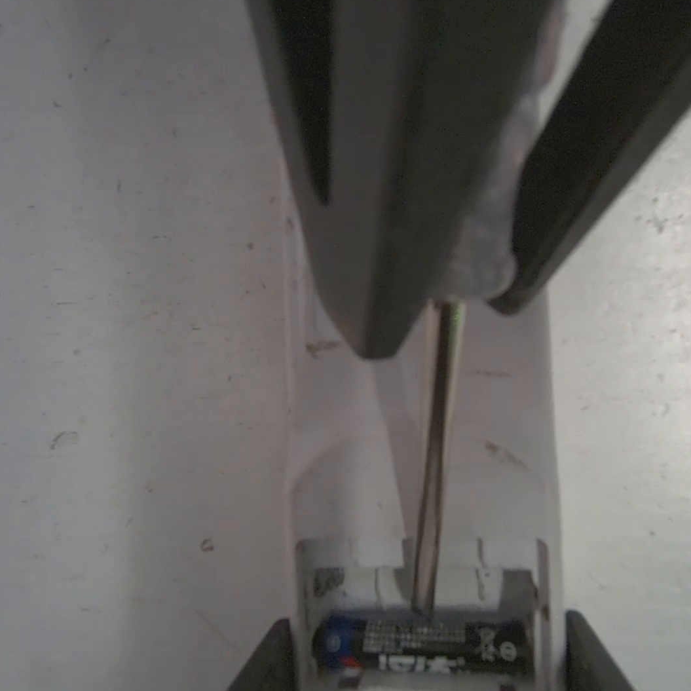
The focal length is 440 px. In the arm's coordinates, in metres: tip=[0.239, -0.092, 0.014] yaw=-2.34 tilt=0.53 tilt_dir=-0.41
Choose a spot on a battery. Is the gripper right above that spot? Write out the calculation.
Battery: at (354, 642)
Spot straight below the gripper: (403, 639)
Error right in the image ≈ -0.006 m
Error up in the image ≈ 0.005 m
Image right, in the arm's axes = (cos(yaw), sin(yaw)) = (cos(-2.34), sin(-2.34)) = (-0.696, -0.718)
Image up, in the arm's axes = (-sin(yaw), cos(yaw)) = (0.718, -0.696)
Move = error right * image right + error up * image up = -0.006 * (-0.696, -0.718) + 0.005 * (0.718, -0.696) = (0.008, 0.001) m
Goal = tip + move = (0.239, -0.092) + (0.008, 0.001) = (0.247, -0.091) m
Distance to move = sqrt(0.008^2 + 0.001^2) = 0.008 m
Lined up (within 0.02 m)? 0.008 < 0.02, so yes
